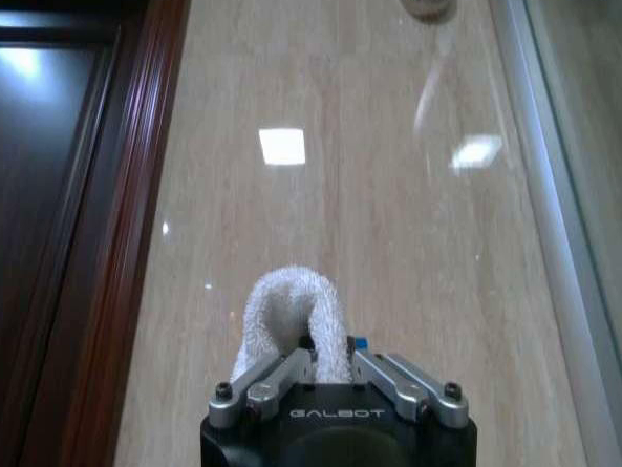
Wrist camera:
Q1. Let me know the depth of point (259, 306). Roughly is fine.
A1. The estimated depth of point (259, 306) from the camera is 18cm.

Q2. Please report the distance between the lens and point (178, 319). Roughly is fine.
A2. The range from the camera to point (178, 319) is 41cm.

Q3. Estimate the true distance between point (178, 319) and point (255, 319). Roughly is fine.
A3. Taking depth into account, point (178, 319) and point (255, 319) are 26cm apart.

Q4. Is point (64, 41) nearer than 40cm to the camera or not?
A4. No.

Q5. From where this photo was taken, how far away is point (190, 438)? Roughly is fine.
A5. From the lens, point (190, 438) is about 37cm away.

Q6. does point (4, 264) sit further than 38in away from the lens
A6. No.

